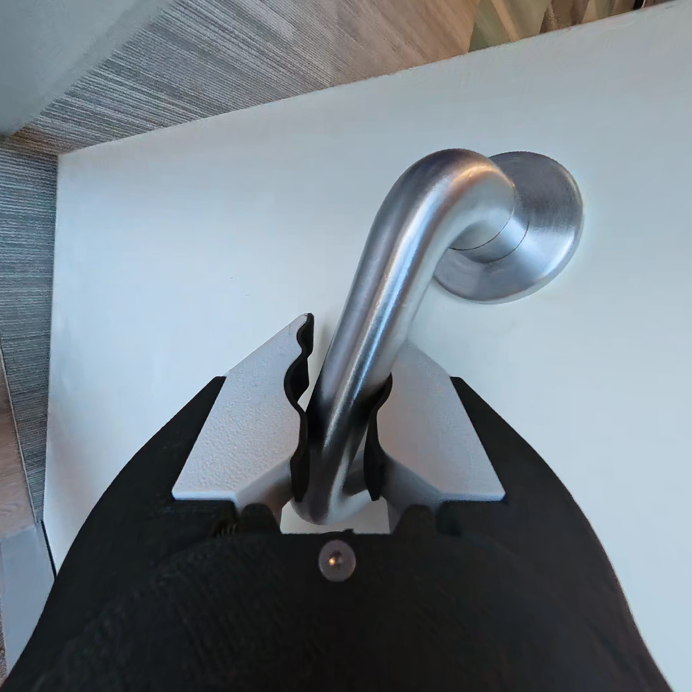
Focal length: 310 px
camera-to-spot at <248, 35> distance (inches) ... 32.5
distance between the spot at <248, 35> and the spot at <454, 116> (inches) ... 42.5
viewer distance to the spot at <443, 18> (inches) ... 53.9
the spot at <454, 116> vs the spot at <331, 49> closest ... spot at <454, 116>
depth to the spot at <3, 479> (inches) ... 28.1
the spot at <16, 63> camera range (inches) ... 7.8
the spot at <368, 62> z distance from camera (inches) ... 45.2
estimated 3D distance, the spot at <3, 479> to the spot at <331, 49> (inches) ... 60.0
